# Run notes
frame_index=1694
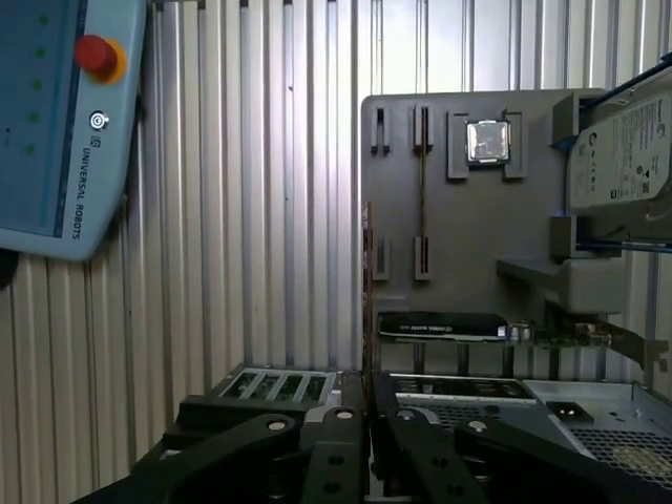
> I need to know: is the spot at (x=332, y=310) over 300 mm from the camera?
yes
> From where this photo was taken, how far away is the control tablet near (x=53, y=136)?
The control tablet near (x=53, y=136) sits about 358 mm away.
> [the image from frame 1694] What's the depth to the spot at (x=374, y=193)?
The camera is 363 mm from the spot at (x=374, y=193).
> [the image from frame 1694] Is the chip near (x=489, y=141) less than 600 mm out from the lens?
yes
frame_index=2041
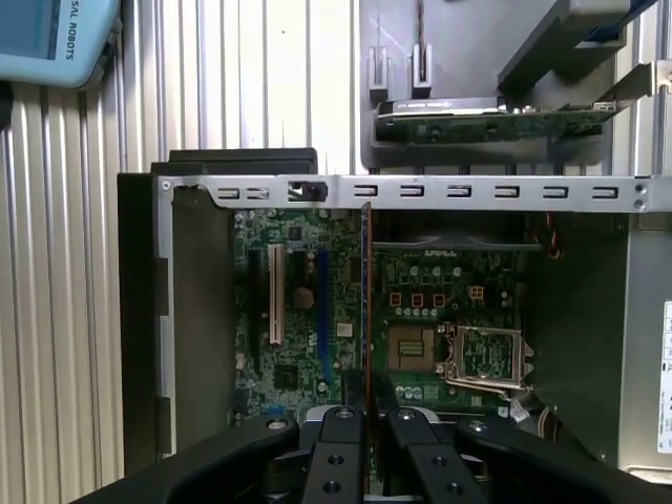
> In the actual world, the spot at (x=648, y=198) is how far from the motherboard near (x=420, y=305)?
About 188 mm, straight-line.
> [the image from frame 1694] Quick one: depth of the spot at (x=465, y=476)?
The spot at (x=465, y=476) sits about 79 mm away.
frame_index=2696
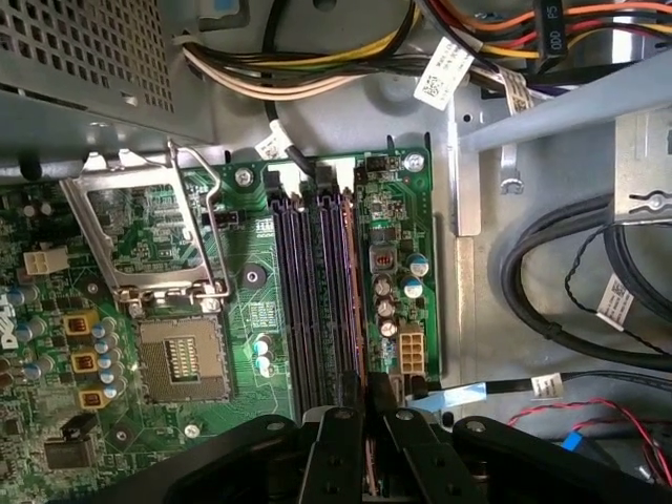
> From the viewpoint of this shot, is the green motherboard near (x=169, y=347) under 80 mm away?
no
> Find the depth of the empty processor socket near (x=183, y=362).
The camera is 193 mm from the empty processor socket near (x=183, y=362).
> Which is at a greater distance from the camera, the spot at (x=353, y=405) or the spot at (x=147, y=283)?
The spot at (x=147, y=283), it's more distant.
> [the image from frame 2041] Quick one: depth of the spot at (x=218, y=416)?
That's 324 mm.
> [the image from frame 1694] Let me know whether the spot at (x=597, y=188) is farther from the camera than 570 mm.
no
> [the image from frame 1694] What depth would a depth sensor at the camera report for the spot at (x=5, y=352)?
That's 413 mm.
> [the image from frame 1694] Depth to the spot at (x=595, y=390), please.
It's roughly 354 mm from the lens.
